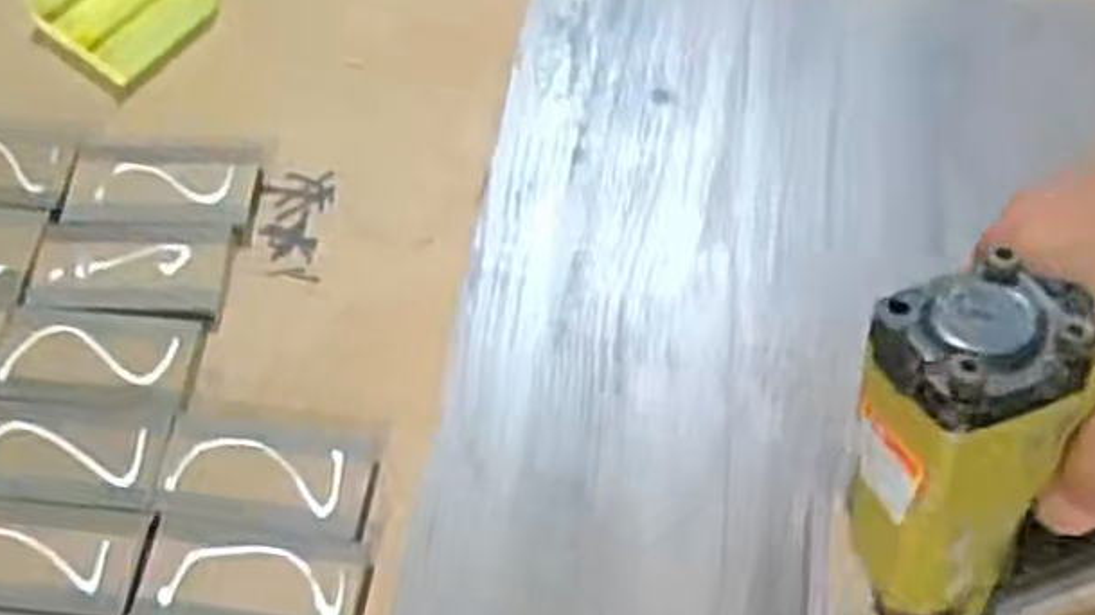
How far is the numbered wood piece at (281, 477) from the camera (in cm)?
46.5
